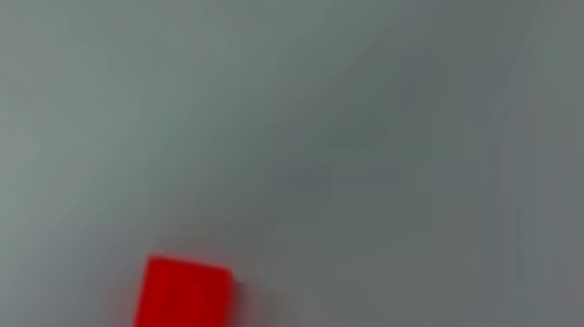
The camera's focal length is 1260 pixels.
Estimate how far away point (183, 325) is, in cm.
22.6
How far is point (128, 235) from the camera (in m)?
0.243
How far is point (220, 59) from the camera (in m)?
0.253
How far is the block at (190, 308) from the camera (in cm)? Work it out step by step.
Real span ~ 1.7 cm
Edges: (141, 300), (231, 315)
Apparent span = sqrt((231 - 141)**2 + (315 - 300)**2) = 91 px
Distance from the camera = focal length * real span / apparent span = 1260 * 1.7 / 91 = 23.5 cm
